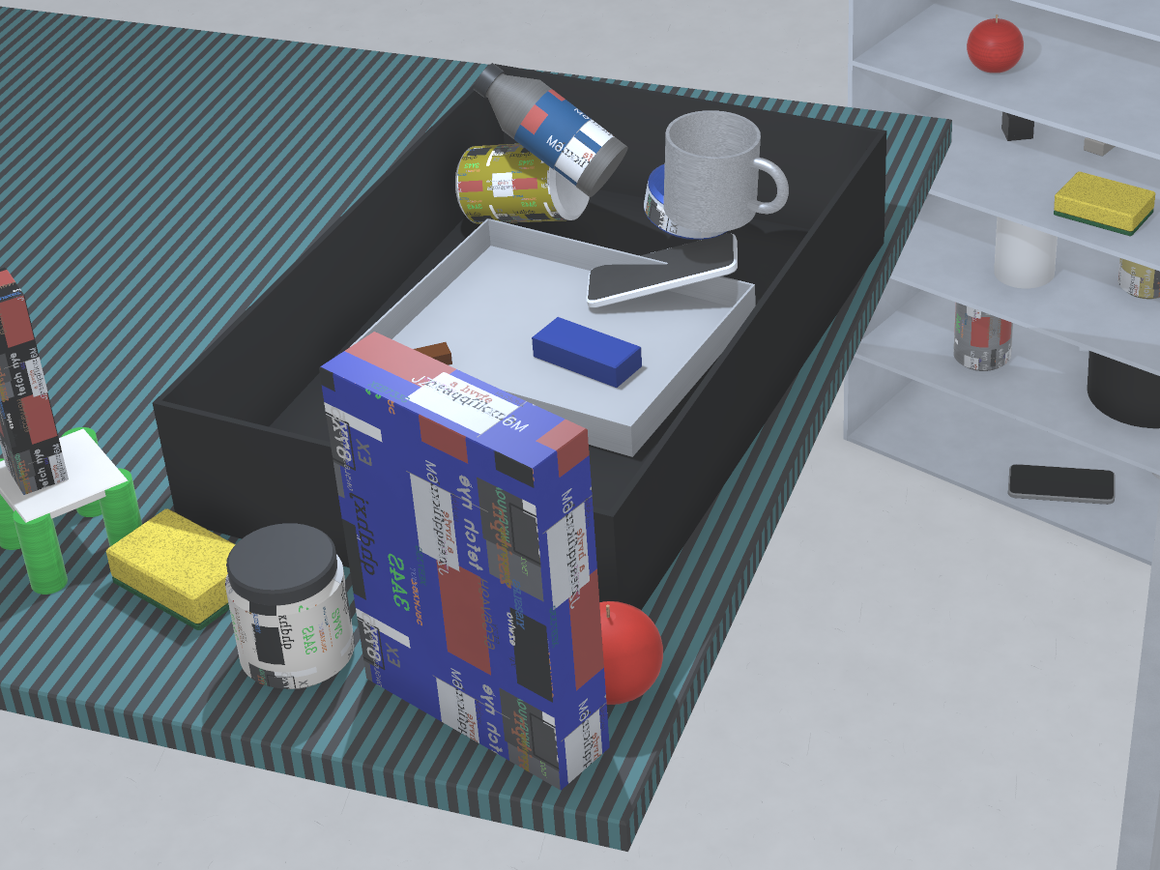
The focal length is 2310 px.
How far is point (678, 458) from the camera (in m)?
1.777
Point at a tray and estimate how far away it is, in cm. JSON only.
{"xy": [551, 283], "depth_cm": 214.1}
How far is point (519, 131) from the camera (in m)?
2.092
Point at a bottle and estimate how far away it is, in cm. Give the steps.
Location: (552, 129)
Edge pixels: (481, 74), (611, 174)
Size in pixels = sqrt((611 - 481)^2 + (174 - 74)^2) = 164 px
True size ≈ 15.1 cm
Depth = focal length * true size / size in pixels = 2310 * 15.1 / 164 = 212.7 cm
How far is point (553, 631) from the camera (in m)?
1.542
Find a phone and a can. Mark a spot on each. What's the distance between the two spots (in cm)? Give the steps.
Phone: at (663, 276), depth ≈ 208.4 cm
Can: at (513, 187), depth ≈ 214.6 cm
Offset in the image plane ≈ 16.2 cm
Depth offset = 214.6 - 208.4 = 6.2 cm
Straight-line distance = sqrt(offset in the image plane^2 + depth offset^2) = sqrt(16.2^2 + 6.2^2) = 17.3 cm
